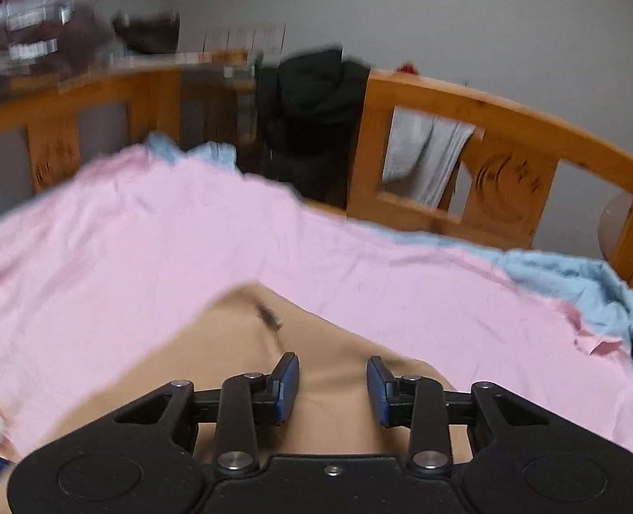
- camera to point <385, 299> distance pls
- About 36.2 cm
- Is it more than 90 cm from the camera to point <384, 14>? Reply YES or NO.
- YES
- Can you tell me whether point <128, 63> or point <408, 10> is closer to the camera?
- Point <128, 63>
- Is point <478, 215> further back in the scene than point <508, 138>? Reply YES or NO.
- YES
